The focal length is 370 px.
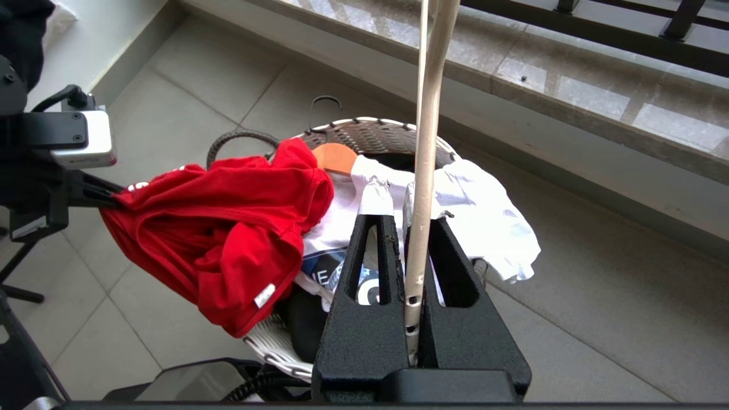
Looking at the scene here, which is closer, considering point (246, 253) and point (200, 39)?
point (246, 253)

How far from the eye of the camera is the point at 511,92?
1.766 ft

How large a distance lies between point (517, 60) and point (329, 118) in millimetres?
539

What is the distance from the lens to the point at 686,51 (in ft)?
1.36

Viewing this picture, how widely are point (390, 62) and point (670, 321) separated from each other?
64.7cm

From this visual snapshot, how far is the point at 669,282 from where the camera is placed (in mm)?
605

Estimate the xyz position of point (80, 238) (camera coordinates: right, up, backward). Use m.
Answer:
(-0.875, -0.102, -1.118)

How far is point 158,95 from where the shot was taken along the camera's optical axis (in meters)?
1.25

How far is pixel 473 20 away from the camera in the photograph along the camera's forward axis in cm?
57.7

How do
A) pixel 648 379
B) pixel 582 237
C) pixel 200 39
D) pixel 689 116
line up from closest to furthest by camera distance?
pixel 689 116, pixel 648 379, pixel 582 237, pixel 200 39

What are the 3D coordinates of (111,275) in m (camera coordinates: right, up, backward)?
(-0.716, -0.197, -1.026)

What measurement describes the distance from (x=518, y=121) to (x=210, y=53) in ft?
3.47

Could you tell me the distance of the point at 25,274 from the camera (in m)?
1.15

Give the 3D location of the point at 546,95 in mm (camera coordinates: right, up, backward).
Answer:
(246, 151, -503)

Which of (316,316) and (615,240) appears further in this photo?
(615,240)

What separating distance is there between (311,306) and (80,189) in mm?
272

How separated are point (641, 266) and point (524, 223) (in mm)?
392

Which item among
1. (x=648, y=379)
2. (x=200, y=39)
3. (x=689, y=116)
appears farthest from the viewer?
(x=200, y=39)

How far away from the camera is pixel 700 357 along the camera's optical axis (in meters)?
0.56

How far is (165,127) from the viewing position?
1.18m

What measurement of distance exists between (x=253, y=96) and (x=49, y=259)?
2.681ft

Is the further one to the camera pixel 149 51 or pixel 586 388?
pixel 149 51

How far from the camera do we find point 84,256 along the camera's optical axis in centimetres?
108.9
